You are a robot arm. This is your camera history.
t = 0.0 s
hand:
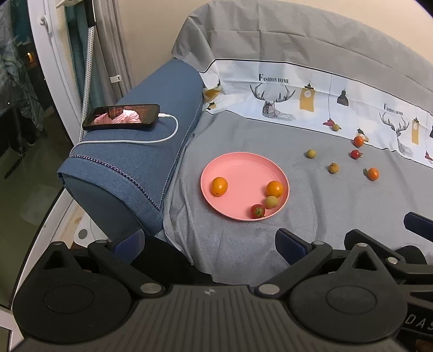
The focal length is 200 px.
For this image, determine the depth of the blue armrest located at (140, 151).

34.1 cm

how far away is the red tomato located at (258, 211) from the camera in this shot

38.7 cm

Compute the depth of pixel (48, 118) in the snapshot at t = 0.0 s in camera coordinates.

105.7 cm

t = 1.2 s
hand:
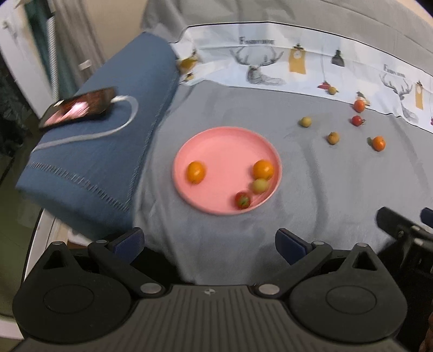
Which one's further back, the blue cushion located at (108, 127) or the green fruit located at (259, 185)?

the green fruit

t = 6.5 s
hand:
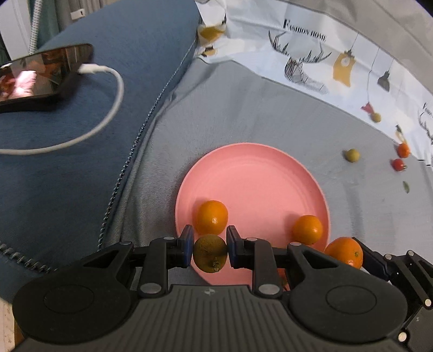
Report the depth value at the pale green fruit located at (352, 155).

31.3 cm

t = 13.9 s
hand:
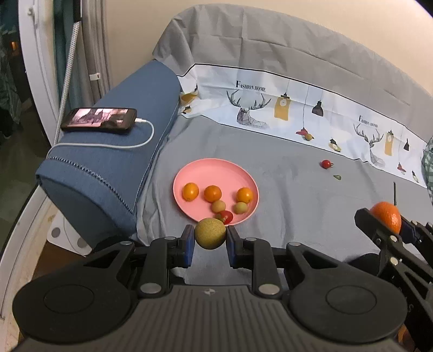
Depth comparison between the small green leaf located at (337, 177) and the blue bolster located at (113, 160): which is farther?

the small green leaf

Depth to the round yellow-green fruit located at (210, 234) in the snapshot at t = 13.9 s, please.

13.1 cm

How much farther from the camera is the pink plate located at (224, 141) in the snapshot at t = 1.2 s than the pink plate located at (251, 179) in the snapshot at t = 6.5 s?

15.5 cm

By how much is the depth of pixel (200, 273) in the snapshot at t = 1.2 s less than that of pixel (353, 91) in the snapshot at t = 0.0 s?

33.3 cm

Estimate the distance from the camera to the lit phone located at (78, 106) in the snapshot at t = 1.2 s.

28.0 cm

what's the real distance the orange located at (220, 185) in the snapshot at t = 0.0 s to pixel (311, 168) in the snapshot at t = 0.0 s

27.4 cm

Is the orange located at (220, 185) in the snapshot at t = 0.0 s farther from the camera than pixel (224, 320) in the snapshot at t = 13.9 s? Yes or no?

yes

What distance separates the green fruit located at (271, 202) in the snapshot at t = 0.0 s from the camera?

40.9 cm

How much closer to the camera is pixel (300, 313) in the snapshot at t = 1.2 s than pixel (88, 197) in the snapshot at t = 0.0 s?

26.1 cm

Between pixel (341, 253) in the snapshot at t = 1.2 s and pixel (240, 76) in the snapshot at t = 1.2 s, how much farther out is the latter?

49.8 cm

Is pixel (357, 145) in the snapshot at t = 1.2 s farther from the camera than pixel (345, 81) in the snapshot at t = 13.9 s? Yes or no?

no

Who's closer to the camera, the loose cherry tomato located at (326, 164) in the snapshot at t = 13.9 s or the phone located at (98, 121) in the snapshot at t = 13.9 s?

the phone

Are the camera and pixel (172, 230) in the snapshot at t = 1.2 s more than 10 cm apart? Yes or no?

yes

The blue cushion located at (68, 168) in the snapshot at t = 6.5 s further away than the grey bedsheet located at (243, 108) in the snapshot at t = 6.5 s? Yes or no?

no

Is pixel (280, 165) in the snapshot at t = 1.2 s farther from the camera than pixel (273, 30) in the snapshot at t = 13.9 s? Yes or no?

no

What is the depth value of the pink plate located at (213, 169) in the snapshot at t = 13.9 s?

52.2 cm

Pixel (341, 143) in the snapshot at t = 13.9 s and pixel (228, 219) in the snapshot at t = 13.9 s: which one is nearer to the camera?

pixel (228, 219) in the snapshot at t = 13.9 s

